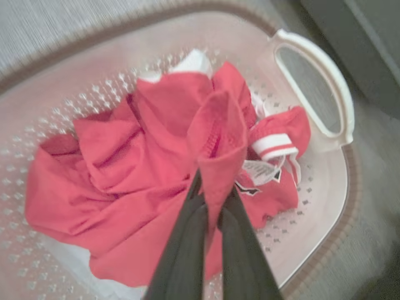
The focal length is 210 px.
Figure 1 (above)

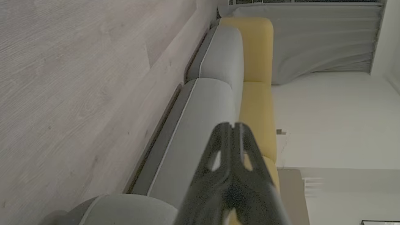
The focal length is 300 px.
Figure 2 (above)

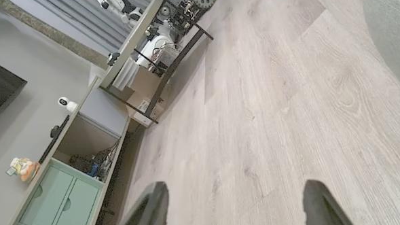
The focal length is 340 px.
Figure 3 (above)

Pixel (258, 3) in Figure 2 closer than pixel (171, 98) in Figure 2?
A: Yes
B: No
B
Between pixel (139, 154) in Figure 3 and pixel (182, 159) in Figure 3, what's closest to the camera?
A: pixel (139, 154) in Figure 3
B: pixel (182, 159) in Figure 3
B
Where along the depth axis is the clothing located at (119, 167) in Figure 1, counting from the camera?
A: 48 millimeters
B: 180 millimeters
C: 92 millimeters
B
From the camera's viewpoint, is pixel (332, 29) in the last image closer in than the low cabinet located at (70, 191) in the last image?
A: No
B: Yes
B
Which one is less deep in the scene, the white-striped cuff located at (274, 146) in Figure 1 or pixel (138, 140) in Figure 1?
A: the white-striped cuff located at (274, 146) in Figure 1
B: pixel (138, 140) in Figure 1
A
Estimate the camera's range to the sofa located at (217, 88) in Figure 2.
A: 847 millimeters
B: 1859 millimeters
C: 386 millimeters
B
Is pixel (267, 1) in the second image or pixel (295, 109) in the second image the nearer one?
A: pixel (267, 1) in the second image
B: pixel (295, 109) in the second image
B
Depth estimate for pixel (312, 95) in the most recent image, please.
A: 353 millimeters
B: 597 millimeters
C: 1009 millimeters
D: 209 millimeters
C
